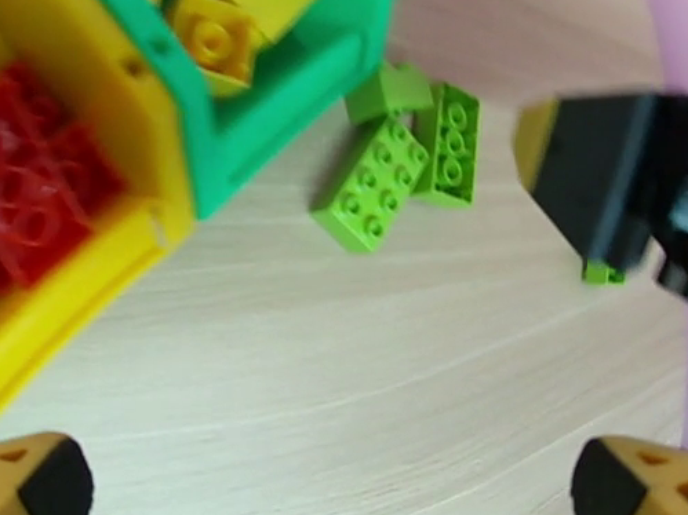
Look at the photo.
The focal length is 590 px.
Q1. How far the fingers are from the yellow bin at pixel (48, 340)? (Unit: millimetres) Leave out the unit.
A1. 128

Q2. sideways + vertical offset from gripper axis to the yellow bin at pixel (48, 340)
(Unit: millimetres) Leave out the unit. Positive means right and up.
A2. -96, -40

